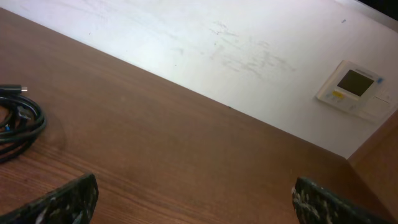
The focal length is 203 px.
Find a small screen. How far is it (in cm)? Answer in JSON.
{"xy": [354, 87], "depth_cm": 57.0}
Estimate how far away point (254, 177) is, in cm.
39.7
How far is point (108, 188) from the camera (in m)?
0.259
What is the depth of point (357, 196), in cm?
50.2
